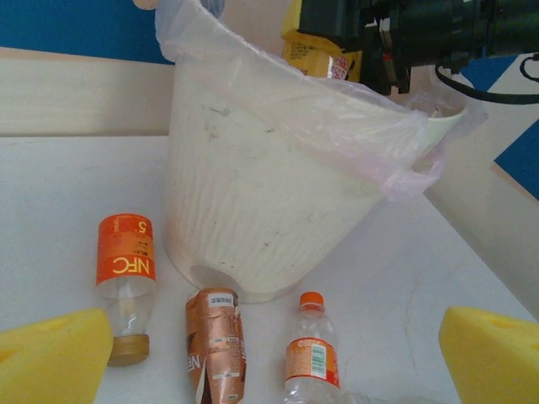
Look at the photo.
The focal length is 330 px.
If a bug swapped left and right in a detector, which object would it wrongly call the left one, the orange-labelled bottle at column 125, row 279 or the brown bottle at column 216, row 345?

the brown bottle

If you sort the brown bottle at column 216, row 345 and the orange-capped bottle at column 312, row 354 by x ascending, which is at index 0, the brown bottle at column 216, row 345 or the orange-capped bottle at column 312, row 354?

the brown bottle

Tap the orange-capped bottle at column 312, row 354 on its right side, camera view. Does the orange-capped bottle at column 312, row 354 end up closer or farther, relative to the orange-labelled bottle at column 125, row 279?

closer

